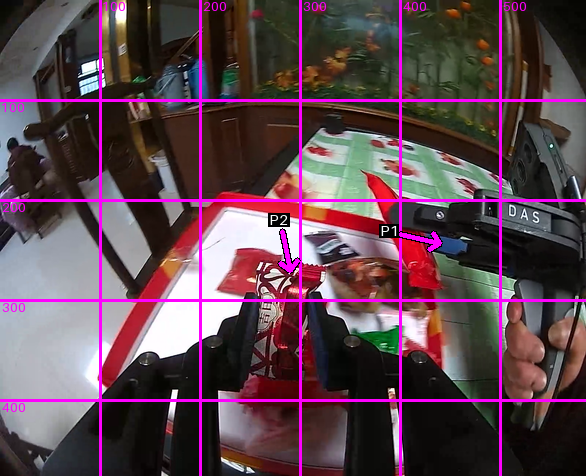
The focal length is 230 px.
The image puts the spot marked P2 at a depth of 13 centimetres.
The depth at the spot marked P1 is 16 centimetres.
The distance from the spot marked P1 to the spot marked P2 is 13 centimetres.
